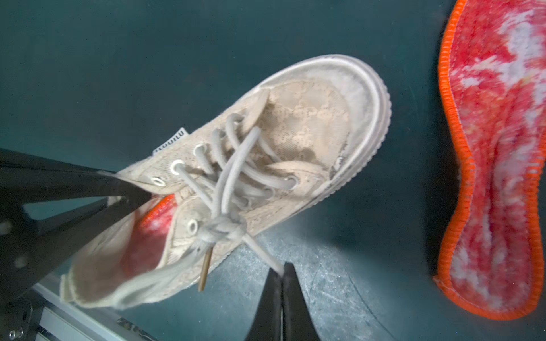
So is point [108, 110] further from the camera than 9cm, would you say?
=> Yes
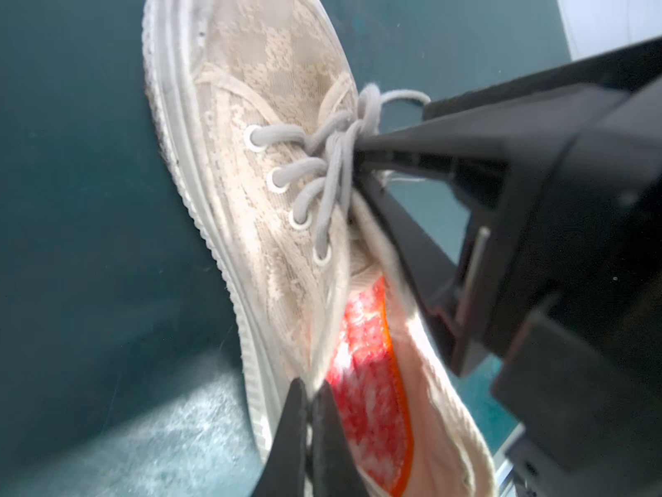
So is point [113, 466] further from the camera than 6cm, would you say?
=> Yes
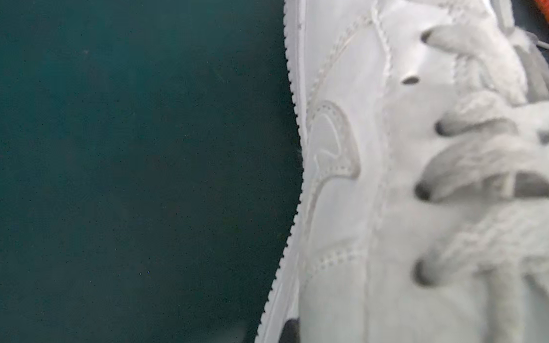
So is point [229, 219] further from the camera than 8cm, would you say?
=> Yes
